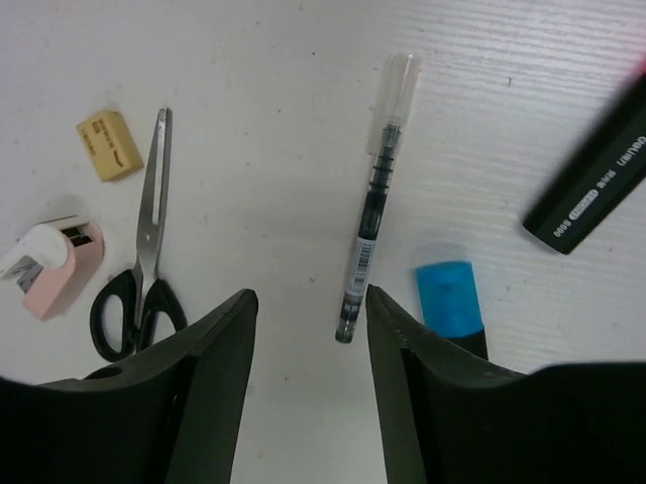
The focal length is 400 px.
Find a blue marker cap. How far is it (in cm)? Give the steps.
Location: (447, 282)
Edge pixels: (442, 263), (456, 337)
Span in pixels = √((456 − 442)² + (337 − 263)²) = 75 px
Real span ≈ 3.5 cm
Depth = focal length × real span / span in pixels = 400 × 3.5 / 75 = 18.7 cm
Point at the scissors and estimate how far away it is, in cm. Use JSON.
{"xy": [146, 296], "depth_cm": 23.2}
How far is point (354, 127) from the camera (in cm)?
18.9
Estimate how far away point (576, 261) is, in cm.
18.0
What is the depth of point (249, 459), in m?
0.251
